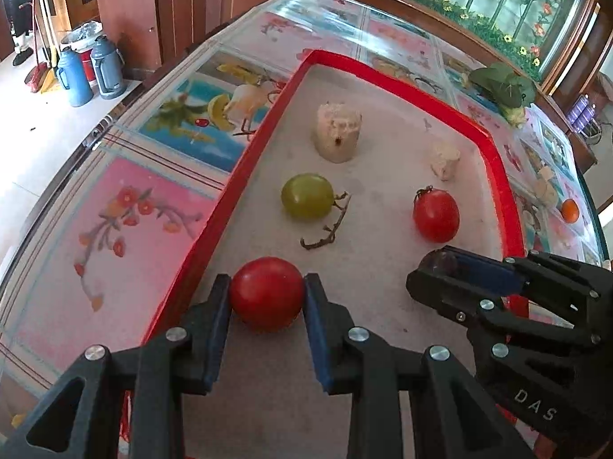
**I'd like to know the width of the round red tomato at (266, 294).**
That'd be about 0.029 metres.

